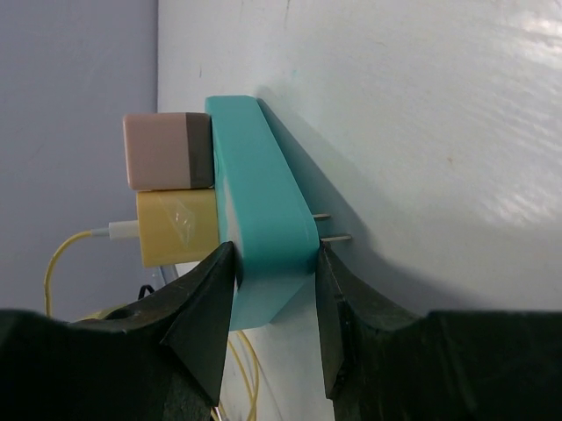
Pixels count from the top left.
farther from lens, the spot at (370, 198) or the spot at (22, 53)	The spot at (22, 53).
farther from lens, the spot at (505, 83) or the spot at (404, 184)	The spot at (404, 184).
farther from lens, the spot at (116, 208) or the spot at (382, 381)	The spot at (116, 208).
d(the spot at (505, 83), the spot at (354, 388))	0.081 m.
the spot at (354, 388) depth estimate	0.062 m.
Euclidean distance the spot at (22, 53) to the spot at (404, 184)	0.527 m.
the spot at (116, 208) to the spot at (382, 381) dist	0.638 m.
